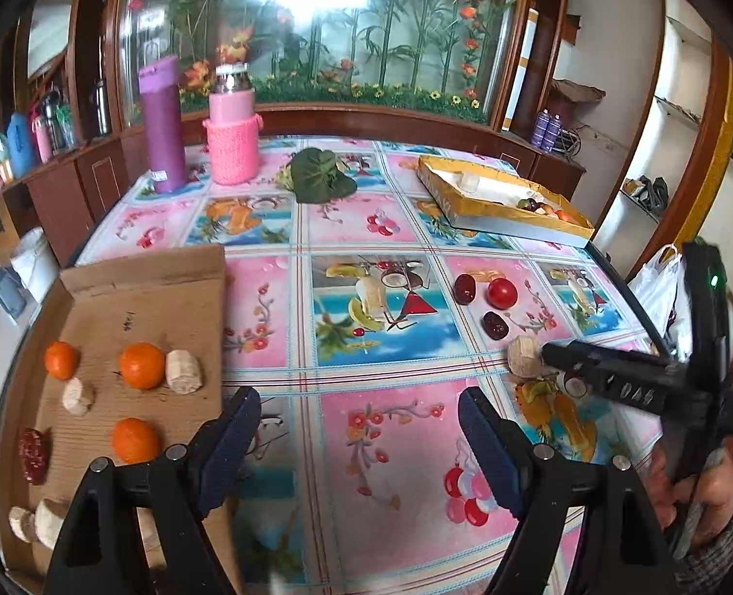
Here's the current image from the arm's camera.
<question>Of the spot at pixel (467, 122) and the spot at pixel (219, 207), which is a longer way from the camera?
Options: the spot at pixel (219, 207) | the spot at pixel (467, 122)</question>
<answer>the spot at pixel (467, 122)</answer>
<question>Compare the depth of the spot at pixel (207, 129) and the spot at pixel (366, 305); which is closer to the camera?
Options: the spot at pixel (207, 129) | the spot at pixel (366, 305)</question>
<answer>the spot at pixel (366, 305)</answer>
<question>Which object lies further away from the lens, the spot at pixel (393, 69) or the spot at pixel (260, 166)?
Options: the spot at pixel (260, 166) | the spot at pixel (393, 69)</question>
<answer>the spot at pixel (393, 69)</answer>
